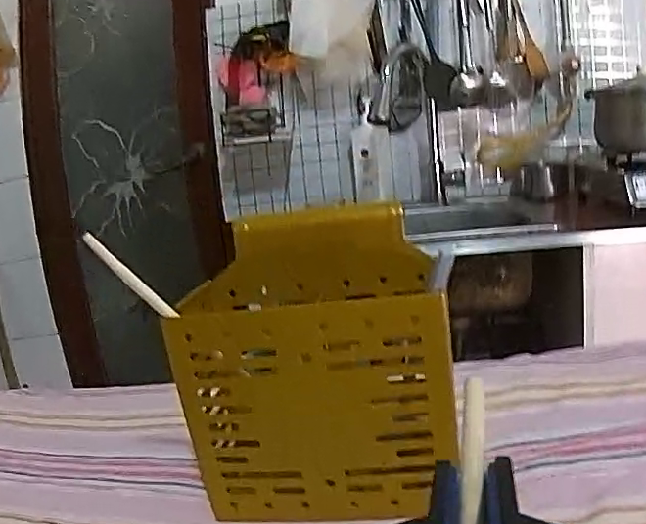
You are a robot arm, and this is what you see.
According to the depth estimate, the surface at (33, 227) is 1.8 meters from the camera.
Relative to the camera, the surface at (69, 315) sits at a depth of 1.8 meters.
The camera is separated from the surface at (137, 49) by 1.6 meters.
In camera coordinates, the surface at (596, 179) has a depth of 1.3 meters.
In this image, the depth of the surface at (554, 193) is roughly 1.4 meters.
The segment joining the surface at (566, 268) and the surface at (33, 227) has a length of 1.6 meters.
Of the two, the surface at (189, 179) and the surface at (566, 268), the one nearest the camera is the surface at (566, 268).
